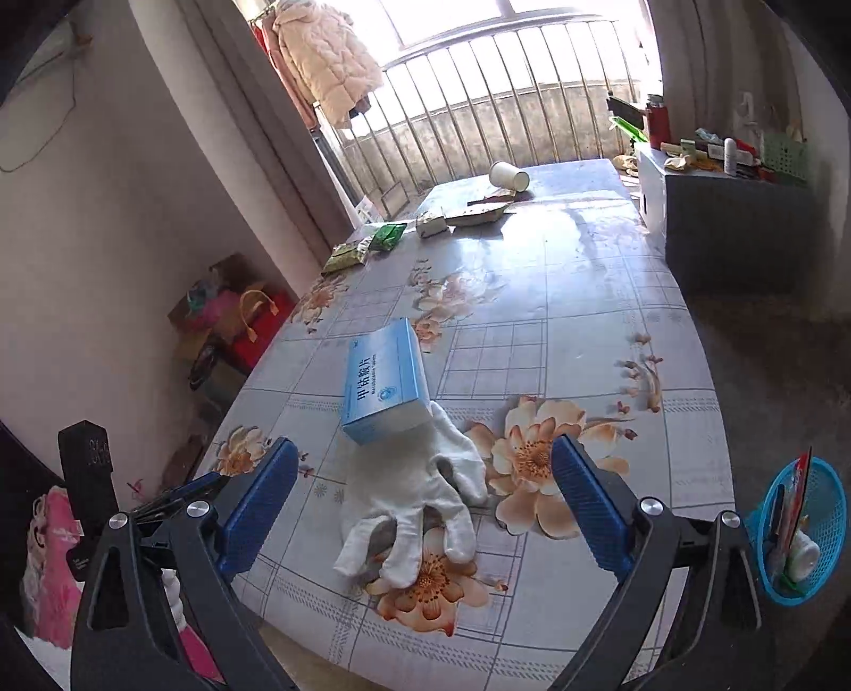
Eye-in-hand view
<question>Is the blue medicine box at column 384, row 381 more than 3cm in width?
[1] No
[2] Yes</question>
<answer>[2] Yes</answer>
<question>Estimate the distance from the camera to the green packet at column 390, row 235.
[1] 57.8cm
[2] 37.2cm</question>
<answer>[1] 57.8cm</answer>
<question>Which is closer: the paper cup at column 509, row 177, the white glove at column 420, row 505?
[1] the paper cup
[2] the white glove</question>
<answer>[2] the white glove</answer>
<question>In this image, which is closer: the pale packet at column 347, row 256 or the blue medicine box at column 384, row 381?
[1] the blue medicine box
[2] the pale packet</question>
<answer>[1] the blue medicine box</answer>
